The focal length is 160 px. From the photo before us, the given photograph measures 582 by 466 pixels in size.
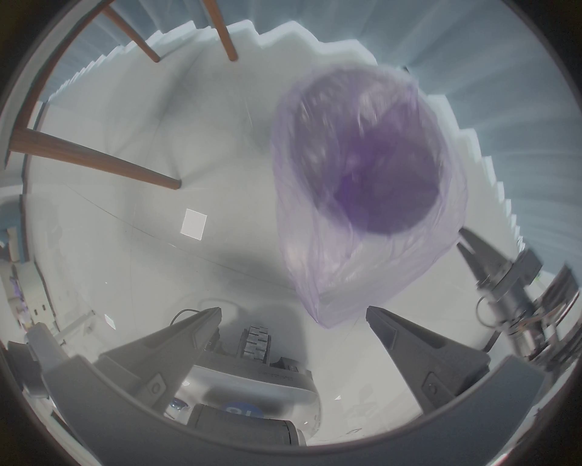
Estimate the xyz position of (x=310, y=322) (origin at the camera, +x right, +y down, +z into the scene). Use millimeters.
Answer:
(59, 284, 460)

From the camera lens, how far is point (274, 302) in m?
0.438

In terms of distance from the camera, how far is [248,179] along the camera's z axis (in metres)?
0.372

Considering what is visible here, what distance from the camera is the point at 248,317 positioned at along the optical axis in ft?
1.445

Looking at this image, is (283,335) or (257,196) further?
(283,335)

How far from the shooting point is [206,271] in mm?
406

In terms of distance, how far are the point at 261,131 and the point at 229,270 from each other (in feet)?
1.245

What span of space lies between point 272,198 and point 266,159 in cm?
10.1

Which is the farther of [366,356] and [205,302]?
[366,356]

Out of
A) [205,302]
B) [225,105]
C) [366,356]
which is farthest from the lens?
[366,356]

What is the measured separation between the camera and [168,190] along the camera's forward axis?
35.8 centimetres

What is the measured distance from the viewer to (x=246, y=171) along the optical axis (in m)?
0.368

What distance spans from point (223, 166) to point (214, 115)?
155 mm

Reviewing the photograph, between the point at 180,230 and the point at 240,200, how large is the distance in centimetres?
19.4

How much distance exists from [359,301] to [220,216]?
48.6 cm

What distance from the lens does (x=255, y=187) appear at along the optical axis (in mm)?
377

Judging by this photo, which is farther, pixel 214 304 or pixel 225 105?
pixel 214 304

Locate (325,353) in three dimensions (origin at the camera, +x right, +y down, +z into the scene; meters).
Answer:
(0.124, 0.446, 0.487)

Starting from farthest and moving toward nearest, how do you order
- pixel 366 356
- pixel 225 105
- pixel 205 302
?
pixel 366 356 > pixel 205 302 > pixel 225 105

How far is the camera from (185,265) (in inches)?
15.73

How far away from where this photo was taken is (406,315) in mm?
490

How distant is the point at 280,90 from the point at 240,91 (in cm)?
11.0

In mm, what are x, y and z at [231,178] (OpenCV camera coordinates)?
(-152, -138, 369)
